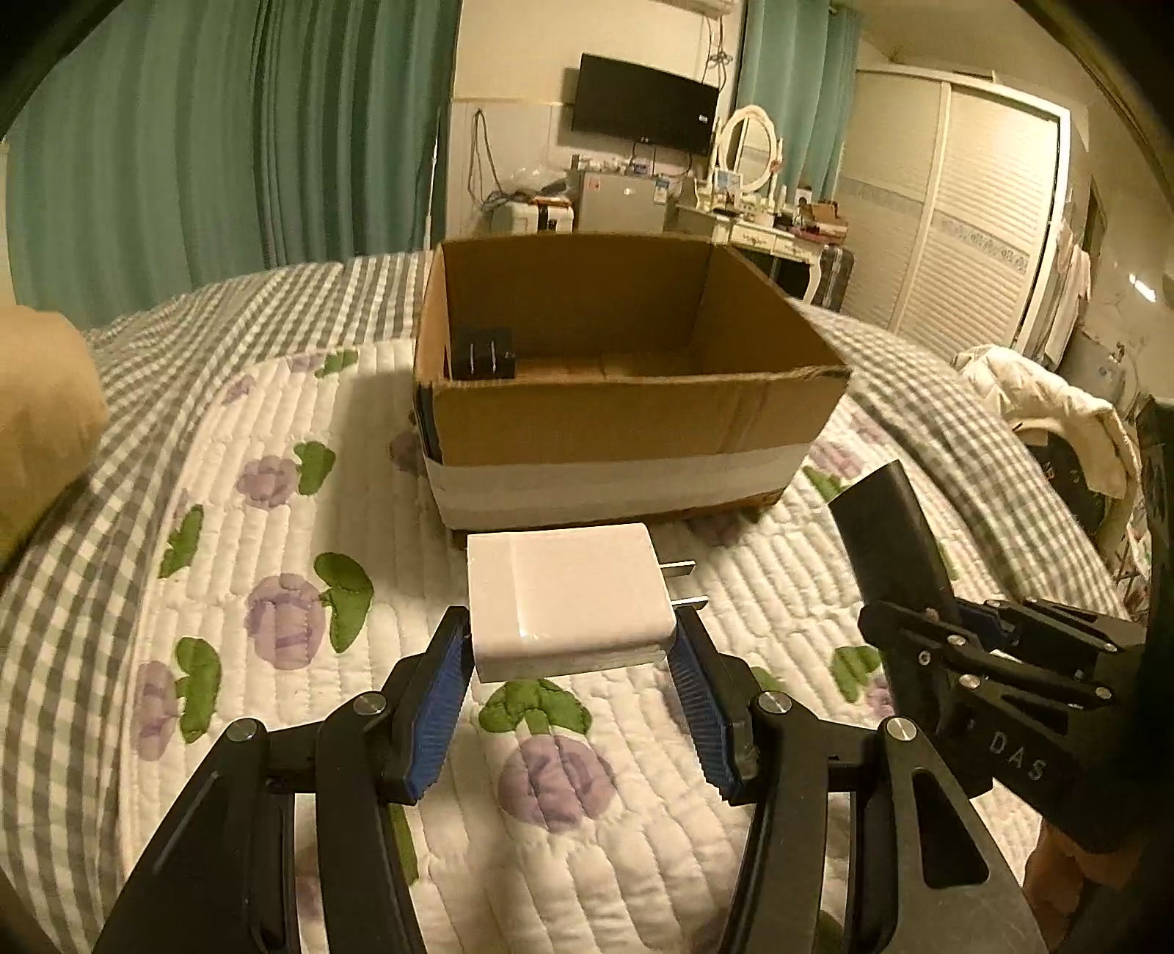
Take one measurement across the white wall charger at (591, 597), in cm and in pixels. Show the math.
Real span ≈ 5.1 cm
Edge pixels: (470, 610), (667, 590)
Apparent span = sqrt((667 - 470)^2 + (610 - 590)^2) = 198 px
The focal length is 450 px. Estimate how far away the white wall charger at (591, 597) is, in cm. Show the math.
Distance from the camera = focal length * real span / apparent span = 450 * 5.1 / 198 = 11.6 cm
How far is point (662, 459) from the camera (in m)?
0.209
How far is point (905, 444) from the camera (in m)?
0.314
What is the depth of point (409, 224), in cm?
177.4
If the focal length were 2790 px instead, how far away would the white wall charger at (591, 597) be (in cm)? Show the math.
Distance from the camera = focal length * real span / apparent span = 2790 * 5.1 / 198 = 71.9 cm
